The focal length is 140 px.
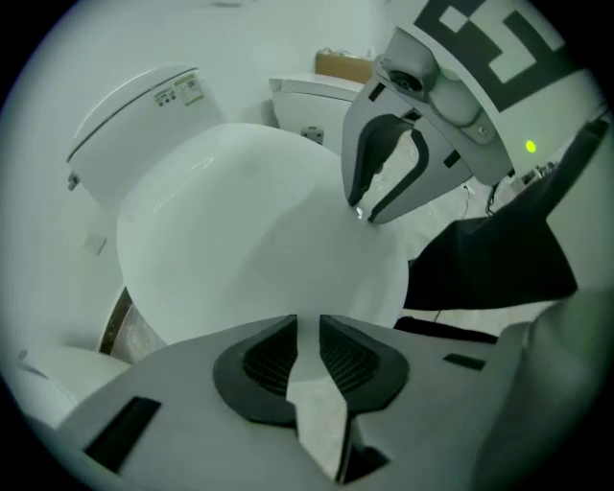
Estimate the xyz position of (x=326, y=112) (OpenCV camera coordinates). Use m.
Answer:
(0.085, -0.615, 0.526)

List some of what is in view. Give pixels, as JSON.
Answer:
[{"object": "lid", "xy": [250, 230]}, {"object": "cistern", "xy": [133, 105]}]

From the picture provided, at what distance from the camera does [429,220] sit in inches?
28.76

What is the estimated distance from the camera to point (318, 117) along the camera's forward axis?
0.566 meters

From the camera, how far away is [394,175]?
2.845ft

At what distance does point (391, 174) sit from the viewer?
868mm

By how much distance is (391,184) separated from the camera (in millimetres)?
825

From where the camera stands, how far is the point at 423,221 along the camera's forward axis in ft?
2.375

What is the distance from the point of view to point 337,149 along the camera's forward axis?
0.678m

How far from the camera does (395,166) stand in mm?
909
